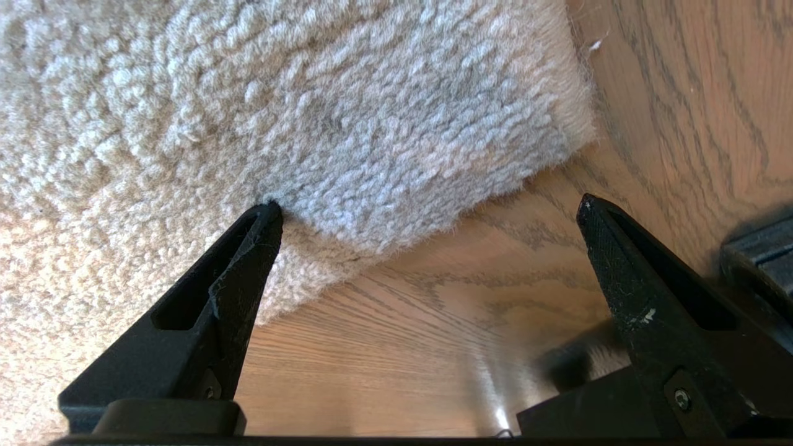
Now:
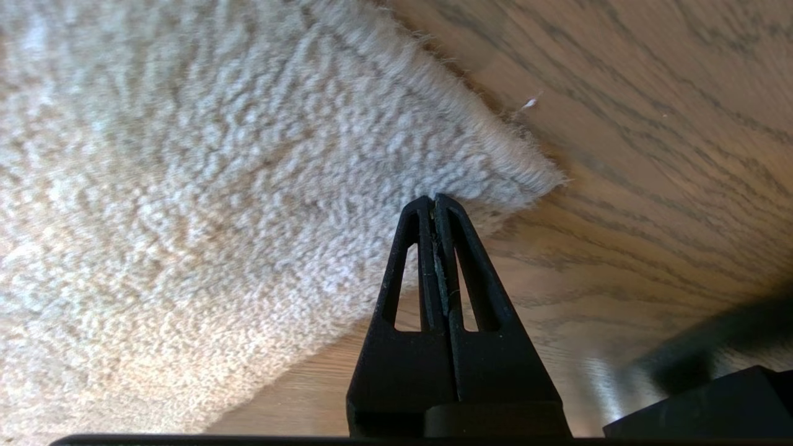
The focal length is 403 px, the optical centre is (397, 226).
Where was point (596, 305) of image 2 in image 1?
[547, 289]
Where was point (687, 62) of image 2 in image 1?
[734, 35]
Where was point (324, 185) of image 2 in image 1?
[365, 96]
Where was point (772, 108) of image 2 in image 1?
[763, 104]
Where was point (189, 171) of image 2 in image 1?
[207, 27]
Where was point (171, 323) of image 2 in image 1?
[91, 268]
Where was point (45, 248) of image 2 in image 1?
out of view
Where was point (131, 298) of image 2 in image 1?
[42, 224]
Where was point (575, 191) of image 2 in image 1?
[586, 160]
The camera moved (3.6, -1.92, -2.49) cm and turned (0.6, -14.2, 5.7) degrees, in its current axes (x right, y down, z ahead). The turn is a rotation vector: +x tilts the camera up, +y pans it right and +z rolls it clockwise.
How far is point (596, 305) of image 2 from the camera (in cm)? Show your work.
Match in image 1: (547, 289)
Lens distortion: small
Corrected for the turn = (547, 289) rotated by (-0.6, 14.2, -5.7) degrees = (682, 280)
Shift in x = 682 - 596 = 86 px
Pixels from centre = 682 - 397 = 285 px
Depth = (focal length · move right - pixels from centre · move ahead) / shift = (403 · 3.6 - 285 · (-2.49)) / 86 = (1450.8 - (-709.65)) / 86 = 2160.45 / 86 = 25.1 cm
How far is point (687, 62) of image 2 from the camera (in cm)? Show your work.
Match in image 1: (734, 35)
Lens distortion: small
Corrected for the turn = (734, 35) rotated by (-0.6, 14.2, -5.7) degrees = (920, -63)
Shift in x = 920 - 687 = 233 px
Pixels from centre = 920 - 397 = 523 px
Depth = (focal length · move right - pixels from centre · move ahead) / shift = (403 · 3.6 - 523 · (-2.49)) / 233 = (1450.8 - (-1302.27)) / 233 = 2753.07 / 233 = 11.8 cm
